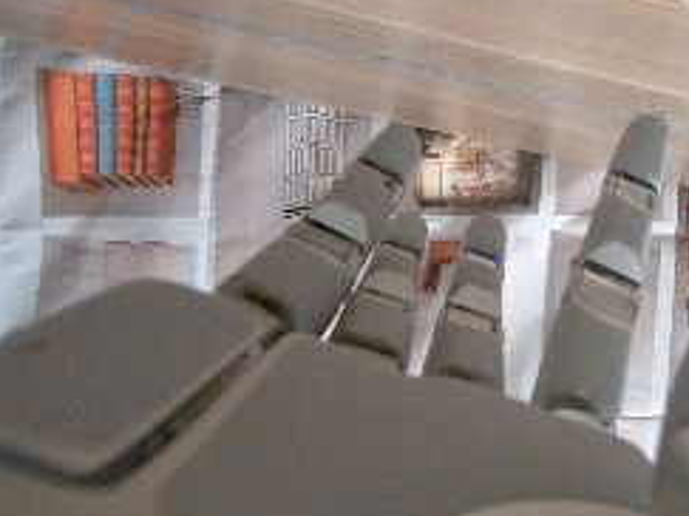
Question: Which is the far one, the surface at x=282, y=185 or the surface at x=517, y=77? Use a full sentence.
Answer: Out of the surface at x=282, y=185 and the surface at x=517, y=77, the one further from the camera is the surface at x=282, y=185.

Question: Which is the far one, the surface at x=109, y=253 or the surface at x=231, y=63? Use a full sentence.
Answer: Out of the surface at x=109, y=253 and the surface at x=231, y=63, the one further from the camera is the surface at x=109, y=253.

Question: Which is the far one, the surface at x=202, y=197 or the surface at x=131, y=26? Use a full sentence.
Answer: Out of the surface at x=202, y=197 and the surface at x=131, y=26, the one further from the camera is the surface at x=202, y=197.

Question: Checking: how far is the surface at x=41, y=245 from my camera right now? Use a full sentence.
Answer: The depth of the surface at x=41, y=245 is 78.8 cm.

